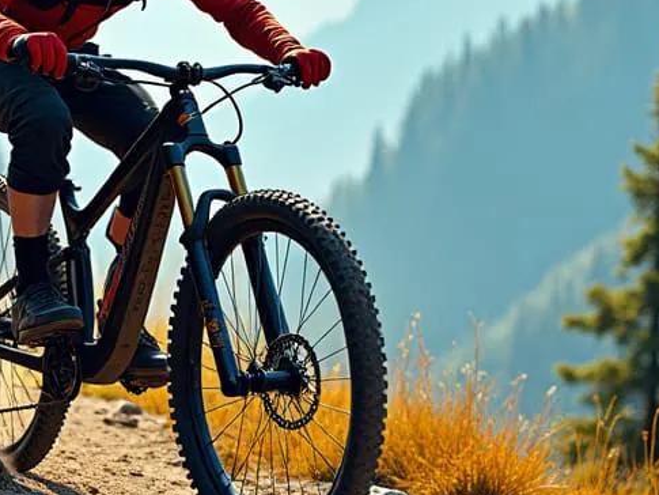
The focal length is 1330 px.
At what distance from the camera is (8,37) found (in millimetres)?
5147

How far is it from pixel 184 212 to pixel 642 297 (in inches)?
1154

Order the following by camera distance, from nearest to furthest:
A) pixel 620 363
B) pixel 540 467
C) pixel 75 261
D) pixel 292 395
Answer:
1. pixel 292 395
2. pixel 75 261
3. pixel 540 467
4. pixel 620 363

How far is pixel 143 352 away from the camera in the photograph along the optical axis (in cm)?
585

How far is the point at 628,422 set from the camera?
3153 cm

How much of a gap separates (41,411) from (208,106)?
1899 millimetres

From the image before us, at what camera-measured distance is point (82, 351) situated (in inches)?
229

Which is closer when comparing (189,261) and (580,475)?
(189,261)

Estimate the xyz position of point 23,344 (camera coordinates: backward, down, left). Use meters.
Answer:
(-6.02, 0.45, 1.40)

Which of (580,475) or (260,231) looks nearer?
(260,231)

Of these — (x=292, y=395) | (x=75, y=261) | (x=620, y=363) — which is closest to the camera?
(x=292, y=395)

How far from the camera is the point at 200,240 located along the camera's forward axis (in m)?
5.21

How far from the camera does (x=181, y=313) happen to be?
538 cm

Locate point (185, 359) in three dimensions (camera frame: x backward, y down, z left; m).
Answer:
(-5.46, 0.46, 0.59)

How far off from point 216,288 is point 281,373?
45cm

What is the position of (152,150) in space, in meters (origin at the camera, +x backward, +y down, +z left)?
(-5.50, -0.40, 0.73)

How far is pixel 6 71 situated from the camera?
565 cm

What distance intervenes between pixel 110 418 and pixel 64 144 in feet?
11.0

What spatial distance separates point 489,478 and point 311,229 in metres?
2.90

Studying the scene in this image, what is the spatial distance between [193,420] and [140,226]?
831mm

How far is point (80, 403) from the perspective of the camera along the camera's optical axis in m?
9.07

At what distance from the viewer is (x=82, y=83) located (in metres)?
5.31

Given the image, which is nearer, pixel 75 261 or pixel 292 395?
pixel 292 395
